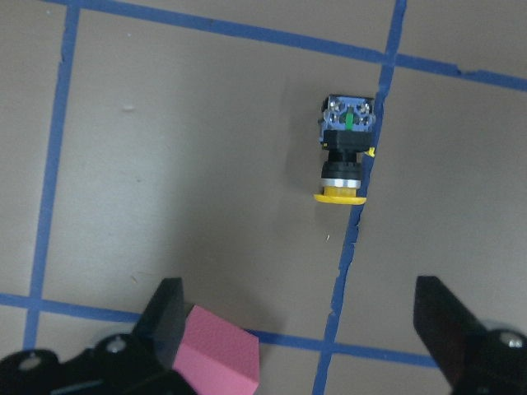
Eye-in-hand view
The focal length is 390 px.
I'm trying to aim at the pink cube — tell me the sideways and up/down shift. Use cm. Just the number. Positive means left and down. [+4.8, +8.8]
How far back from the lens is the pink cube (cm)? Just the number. 26.0
